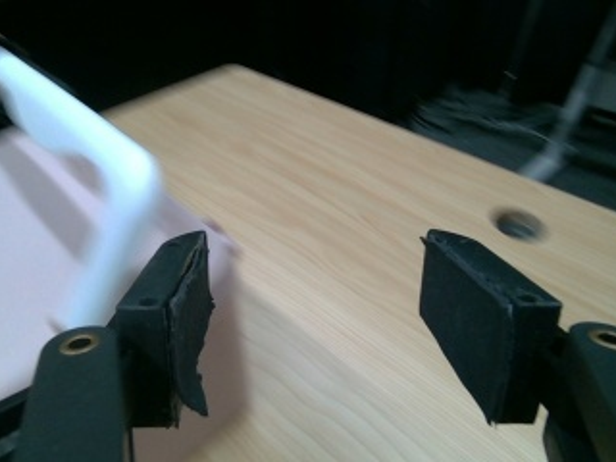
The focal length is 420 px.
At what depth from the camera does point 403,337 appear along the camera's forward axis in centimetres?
33.0

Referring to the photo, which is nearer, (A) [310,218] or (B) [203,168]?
(A) [310,218]

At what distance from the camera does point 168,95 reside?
2.169ft

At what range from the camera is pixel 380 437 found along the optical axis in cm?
27.3

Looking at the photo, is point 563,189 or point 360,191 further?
point 563,189

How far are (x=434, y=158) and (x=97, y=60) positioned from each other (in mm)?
999

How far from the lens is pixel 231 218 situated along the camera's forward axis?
1.430ft

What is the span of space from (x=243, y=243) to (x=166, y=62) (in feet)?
3.52

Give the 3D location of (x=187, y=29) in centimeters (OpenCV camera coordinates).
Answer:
(-37.5, -62.6, 127.3)

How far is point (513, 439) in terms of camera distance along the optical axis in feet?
0.90

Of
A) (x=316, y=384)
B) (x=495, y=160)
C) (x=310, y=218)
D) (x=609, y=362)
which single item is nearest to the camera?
(x=609, y=362)

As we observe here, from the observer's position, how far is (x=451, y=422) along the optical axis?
11.11 inches

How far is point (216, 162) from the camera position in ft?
1.69

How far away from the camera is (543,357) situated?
0.07m

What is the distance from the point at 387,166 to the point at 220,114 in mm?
265

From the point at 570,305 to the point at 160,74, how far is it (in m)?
1.25

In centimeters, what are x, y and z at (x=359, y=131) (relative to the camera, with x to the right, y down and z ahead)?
(6.8, -13.4, 57.1)

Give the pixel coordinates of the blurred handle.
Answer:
(120, 156)
